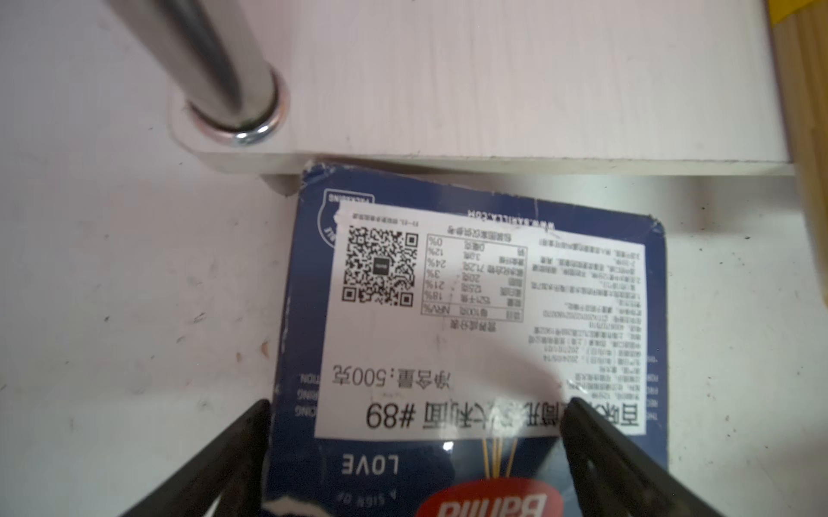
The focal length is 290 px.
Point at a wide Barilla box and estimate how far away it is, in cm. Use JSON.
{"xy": [472, 307], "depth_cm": 9.4}
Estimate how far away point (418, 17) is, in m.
0.114
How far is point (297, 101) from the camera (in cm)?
10.1
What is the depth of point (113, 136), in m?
0.144
